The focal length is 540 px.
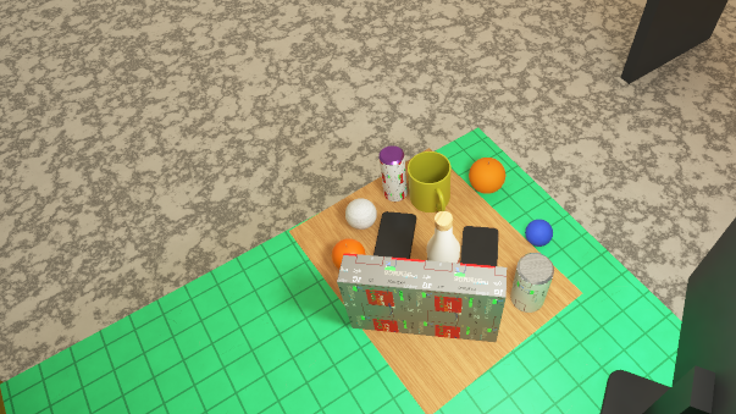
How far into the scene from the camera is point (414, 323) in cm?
97.8

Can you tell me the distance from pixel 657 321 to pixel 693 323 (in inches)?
7.05

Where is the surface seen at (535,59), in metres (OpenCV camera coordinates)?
(0.834, -0.734, 2.623)

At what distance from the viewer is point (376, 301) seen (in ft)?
3.05

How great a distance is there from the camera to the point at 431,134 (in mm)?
2396

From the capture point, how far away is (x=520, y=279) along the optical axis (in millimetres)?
940

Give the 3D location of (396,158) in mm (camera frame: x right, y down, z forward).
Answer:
(60, -100, 1108)

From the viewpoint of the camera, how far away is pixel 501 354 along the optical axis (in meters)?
0.98

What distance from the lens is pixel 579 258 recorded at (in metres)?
1.07

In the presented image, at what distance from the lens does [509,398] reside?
93.0 cm

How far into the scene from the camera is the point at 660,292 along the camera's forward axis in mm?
1834

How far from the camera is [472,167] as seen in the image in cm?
116.5

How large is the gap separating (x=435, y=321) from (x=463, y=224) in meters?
0.27

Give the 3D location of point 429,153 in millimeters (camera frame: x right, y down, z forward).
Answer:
(134, -115, 1156)
